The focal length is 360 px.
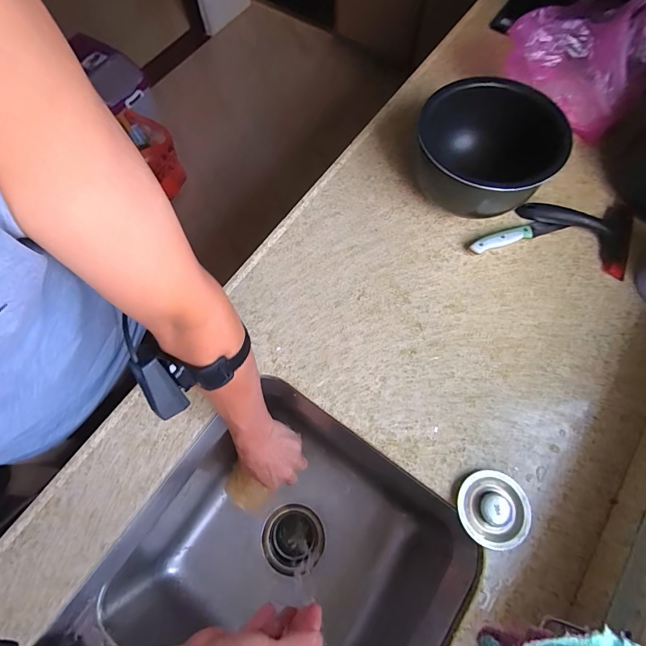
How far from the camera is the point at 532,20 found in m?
0.553

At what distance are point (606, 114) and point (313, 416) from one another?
2.232 ft

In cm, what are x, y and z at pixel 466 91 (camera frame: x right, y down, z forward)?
(21.4, -34.7, 54.4)

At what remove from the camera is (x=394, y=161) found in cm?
63.2

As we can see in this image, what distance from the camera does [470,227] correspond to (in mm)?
595

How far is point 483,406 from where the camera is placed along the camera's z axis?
501 mm

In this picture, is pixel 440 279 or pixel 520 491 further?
pixel 440 279

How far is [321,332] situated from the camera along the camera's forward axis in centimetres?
53.6

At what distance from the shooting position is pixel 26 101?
0.156m

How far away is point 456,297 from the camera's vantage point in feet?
1.816

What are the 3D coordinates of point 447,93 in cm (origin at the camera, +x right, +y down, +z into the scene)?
(18.8, -34.9, 55.1)

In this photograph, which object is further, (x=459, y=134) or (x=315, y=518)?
(x=315, y=518)

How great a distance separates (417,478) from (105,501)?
0.398 m

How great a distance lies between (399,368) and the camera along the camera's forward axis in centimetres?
51.7

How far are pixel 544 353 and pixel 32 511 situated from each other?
70.9cm

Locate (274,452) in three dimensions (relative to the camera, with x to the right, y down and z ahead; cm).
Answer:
(-6.8, 17.8, 50.4)

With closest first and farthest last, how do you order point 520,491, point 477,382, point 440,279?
point 520,491 → point 477,382 → point 440,279

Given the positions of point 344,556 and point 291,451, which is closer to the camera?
point 291,451

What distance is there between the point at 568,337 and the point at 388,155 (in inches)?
16.05

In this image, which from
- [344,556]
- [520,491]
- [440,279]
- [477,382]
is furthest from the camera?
[344,556]

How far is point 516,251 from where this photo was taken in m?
0.577

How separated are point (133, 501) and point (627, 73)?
999mm

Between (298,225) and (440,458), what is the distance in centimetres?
40.7
